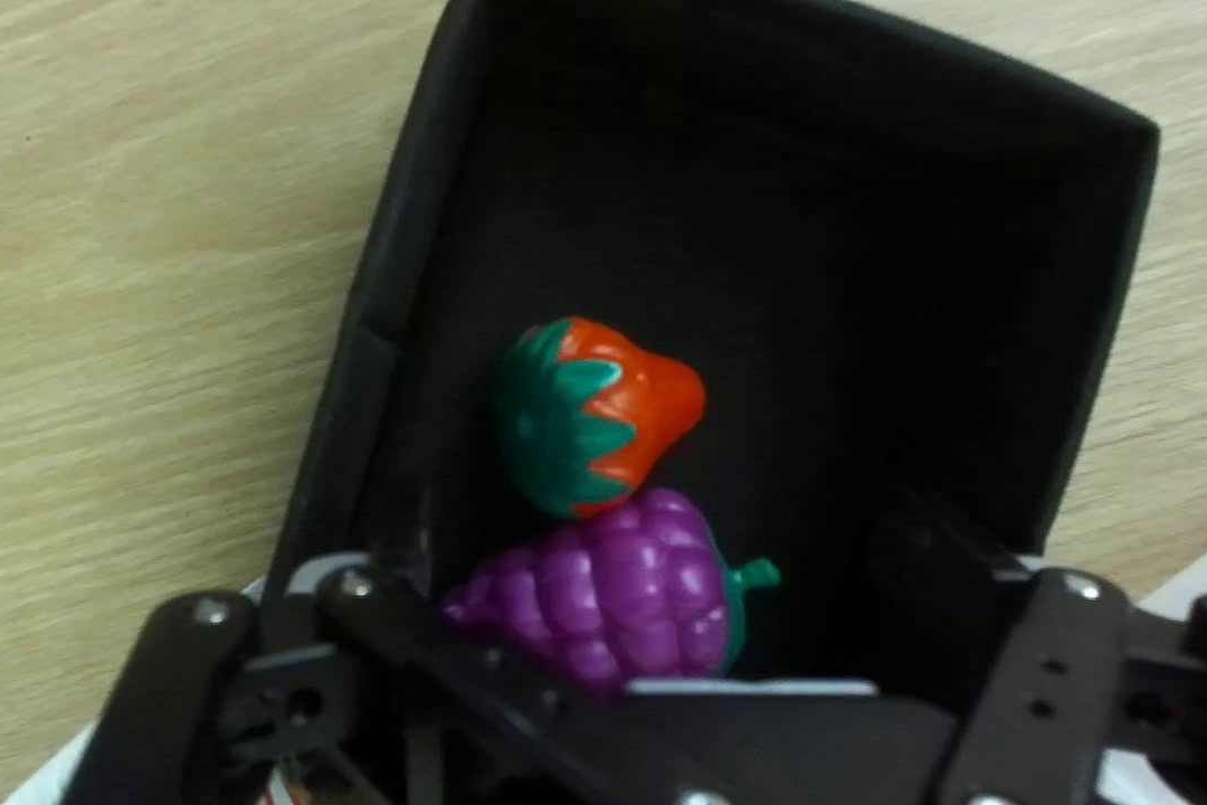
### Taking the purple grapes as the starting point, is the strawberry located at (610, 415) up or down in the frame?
Up

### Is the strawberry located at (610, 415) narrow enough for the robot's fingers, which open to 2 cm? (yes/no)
No

